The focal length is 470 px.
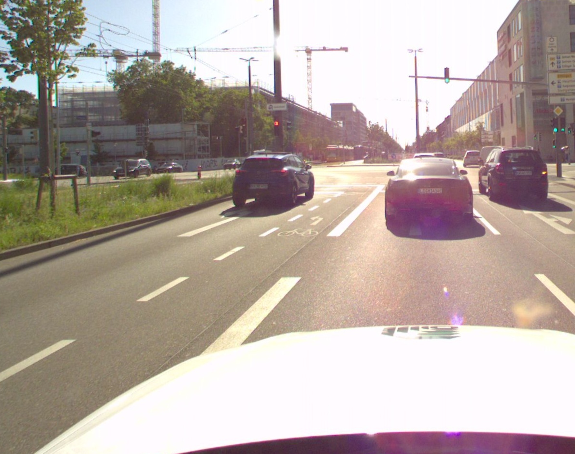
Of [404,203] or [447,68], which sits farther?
[447,68]

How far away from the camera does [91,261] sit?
8052 millimetres

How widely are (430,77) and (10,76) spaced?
1864 centimetres

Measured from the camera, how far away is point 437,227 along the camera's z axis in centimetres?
929

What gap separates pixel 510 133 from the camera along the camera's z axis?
62.5 m

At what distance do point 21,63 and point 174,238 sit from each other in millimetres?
5634

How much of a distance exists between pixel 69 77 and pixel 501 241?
10102 mm

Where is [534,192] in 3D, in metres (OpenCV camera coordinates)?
(7.51, -0.88, 13.04)

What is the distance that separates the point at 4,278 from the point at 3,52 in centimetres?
718

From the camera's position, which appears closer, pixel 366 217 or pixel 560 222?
pixel 560 222

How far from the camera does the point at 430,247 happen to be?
24.7ft

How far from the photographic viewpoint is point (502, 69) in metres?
64.7

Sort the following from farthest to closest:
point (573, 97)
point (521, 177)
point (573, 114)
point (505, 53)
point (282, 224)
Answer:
point (505, 53) > point (573, 114) > point (573, 97) > point (521, 177) > point (282, 224)

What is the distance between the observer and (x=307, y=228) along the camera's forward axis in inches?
397

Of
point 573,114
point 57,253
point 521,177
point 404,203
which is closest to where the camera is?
point 57,253

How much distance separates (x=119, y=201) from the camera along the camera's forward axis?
12762 mm

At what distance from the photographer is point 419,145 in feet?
190

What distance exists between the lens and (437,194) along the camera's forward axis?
9170 millimetres

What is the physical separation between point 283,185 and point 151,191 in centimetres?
413

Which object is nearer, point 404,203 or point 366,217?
point 404,203

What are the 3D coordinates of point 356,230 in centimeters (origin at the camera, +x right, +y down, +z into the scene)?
(142, 9, 947)

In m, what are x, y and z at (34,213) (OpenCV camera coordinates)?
(-5.12, -0.41, 11.89)

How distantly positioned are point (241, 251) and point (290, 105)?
19.3m
